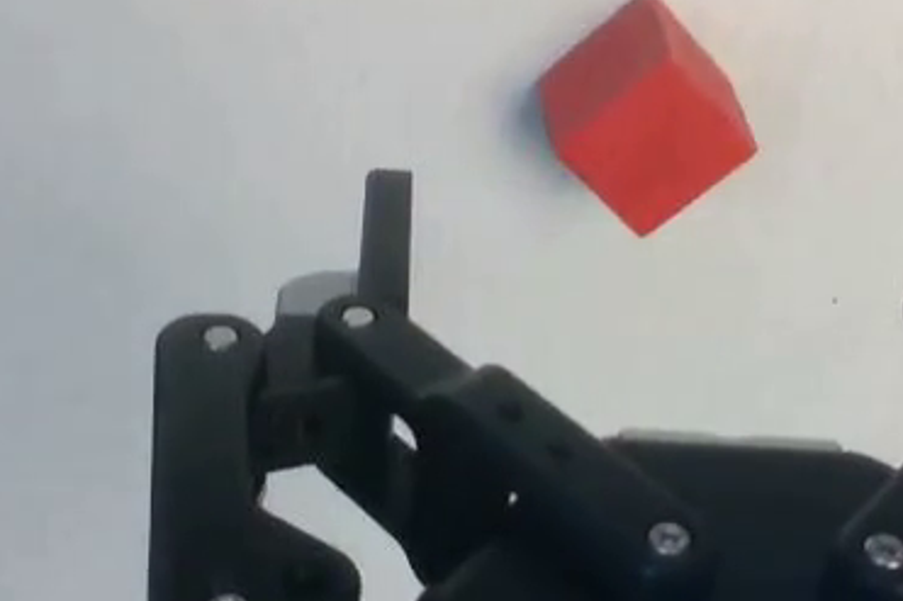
How far should the jaws open to grab the cube at pixel column 646, row 120, in cm? Just the number.
6.1

